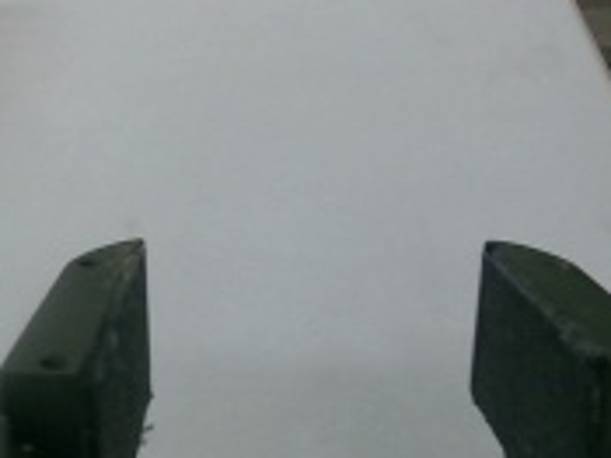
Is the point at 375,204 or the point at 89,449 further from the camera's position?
the point at 375,204

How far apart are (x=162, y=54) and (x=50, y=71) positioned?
43 mm

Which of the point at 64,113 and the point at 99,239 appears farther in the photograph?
the point at 64,113

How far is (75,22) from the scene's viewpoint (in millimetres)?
312

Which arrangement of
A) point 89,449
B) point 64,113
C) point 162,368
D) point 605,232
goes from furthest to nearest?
point 64,113 > point 605,232 > point 162,368 > point 89,449

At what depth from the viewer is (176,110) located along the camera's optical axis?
249 millimetres

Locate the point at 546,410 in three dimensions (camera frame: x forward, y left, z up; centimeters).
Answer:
(8.5, -2.7, -2.0)

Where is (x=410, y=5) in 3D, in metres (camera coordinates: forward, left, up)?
(0.290, -0.039, 0.083)

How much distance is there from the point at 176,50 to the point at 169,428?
17.0 centimetres

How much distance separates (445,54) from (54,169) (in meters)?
0.13

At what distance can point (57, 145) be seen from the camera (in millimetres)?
241

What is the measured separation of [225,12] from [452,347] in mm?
190

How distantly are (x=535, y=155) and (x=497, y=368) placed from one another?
125 millimetres

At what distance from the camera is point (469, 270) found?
0.18 metres

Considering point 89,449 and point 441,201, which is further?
point 441,201

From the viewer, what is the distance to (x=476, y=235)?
18.9 centimetres

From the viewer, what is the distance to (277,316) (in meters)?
0.17

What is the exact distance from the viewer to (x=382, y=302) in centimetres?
17.5

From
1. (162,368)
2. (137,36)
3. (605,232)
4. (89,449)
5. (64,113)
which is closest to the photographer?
(89,449)

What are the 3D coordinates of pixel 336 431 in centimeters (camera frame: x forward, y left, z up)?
(14.9, -0.6, -4.0)

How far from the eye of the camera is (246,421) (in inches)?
6.01

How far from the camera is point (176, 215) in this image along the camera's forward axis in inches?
8.16

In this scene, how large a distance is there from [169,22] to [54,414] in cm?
25.5
